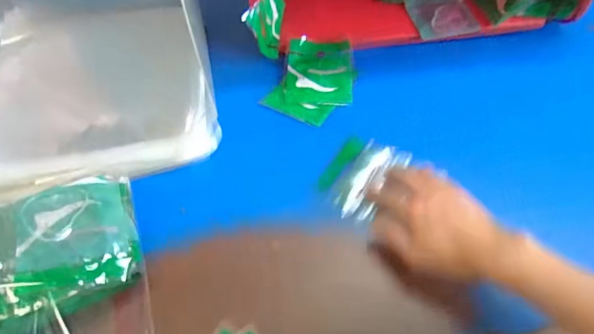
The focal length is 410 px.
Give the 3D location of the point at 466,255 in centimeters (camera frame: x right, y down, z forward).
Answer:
(16.2, 8.5, 38.9)

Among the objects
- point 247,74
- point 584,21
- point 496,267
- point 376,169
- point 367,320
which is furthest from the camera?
point 584,21

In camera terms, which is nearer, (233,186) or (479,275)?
(479,275)

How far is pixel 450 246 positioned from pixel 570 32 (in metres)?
0.536

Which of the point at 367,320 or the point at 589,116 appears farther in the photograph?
the point at 589,116

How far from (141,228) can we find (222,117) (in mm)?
191

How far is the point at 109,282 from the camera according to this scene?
42.1 centimetres

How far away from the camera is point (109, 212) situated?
0.470 meters

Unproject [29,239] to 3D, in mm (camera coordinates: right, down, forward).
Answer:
(-271, 73, 429)

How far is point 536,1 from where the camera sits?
668 mm

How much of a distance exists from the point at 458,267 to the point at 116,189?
38.8cm

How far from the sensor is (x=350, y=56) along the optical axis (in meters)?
0.649

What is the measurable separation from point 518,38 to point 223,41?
501 millimetres

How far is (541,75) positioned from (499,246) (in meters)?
0.455

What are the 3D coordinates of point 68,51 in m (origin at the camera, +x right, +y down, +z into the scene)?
(-0.385, -0.195, 0.711)

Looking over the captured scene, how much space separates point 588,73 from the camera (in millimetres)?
673

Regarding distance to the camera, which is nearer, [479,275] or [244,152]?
[479,275]

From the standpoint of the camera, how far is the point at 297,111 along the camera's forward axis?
60.7cm

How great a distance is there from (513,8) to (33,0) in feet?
2.581

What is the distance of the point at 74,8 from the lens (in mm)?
693

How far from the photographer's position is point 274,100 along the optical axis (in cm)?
61.7

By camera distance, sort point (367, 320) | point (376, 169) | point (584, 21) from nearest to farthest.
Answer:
point (367, 320), point (376, 169), point (584, 21)

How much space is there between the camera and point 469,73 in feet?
2.297
